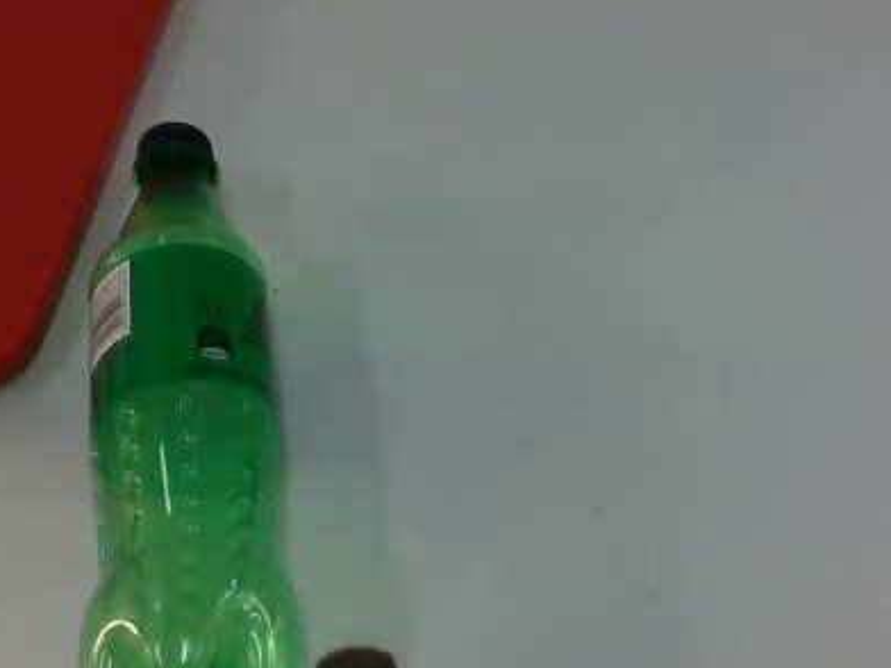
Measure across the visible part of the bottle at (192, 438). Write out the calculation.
True span ≈ 5.6 cm
Edge pixels: (92, 438), (278, 438)
Apparent span = 278 − 92 = 186 px
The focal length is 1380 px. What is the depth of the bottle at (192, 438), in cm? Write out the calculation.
Depth = focal length × true span / apparent span = 1380 × 5.6 / 186 = 41.5 cm
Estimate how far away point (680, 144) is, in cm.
56.9
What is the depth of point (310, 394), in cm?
48.9
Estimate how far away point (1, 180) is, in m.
0.560
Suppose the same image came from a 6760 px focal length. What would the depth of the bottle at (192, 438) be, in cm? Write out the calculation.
Depth = focal length × true span / apparent span = 6760 × 5.6 / 186 = 203.5 cm
